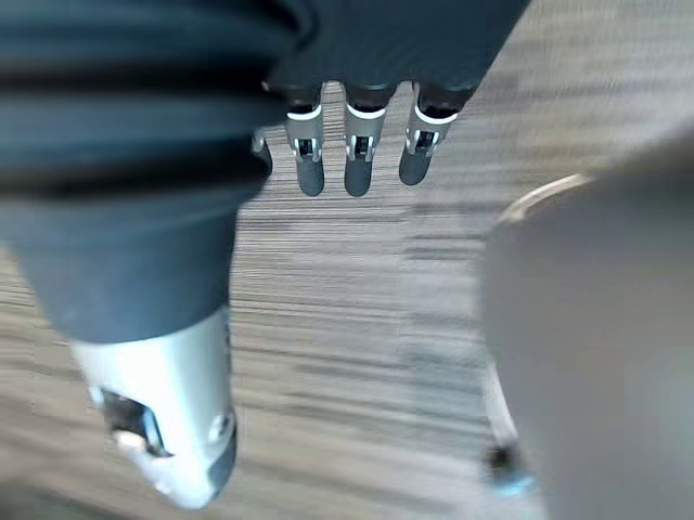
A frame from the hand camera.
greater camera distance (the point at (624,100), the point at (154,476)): point at (624,100)
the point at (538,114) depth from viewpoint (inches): 22
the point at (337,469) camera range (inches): 31
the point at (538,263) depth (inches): 5
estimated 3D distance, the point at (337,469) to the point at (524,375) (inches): 30
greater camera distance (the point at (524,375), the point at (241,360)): point at (241,360)
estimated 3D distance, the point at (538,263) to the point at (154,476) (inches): 6
